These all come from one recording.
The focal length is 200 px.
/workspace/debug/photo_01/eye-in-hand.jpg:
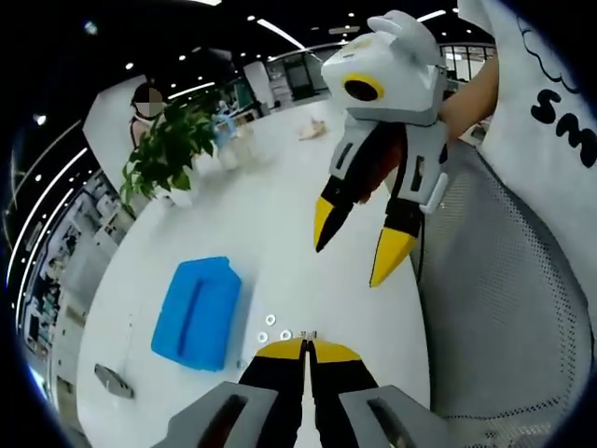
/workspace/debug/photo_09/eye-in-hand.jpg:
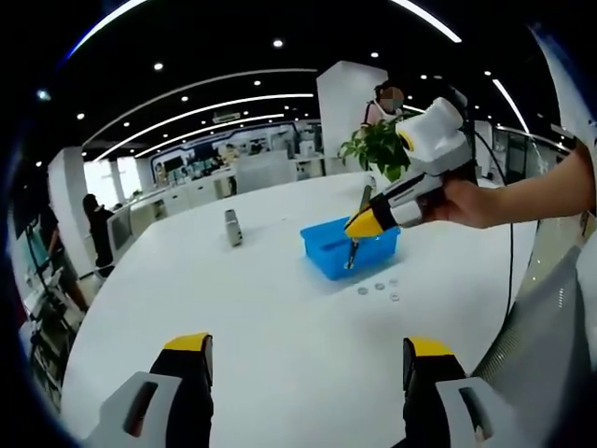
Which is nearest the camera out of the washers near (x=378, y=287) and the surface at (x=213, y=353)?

surface at (x=213, y=353)

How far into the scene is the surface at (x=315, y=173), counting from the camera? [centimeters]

384

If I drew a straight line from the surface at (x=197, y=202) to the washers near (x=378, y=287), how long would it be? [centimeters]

258

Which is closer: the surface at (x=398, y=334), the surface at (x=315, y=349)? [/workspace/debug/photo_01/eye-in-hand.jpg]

surface at (x=315, y=349)

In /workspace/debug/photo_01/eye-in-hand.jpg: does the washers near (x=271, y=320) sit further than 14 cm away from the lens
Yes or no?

Yes

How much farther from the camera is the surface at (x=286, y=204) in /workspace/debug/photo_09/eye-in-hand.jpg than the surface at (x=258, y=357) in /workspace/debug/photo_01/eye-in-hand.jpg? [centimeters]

67

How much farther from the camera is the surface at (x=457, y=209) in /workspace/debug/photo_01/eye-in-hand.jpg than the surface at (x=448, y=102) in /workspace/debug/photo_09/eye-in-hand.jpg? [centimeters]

7

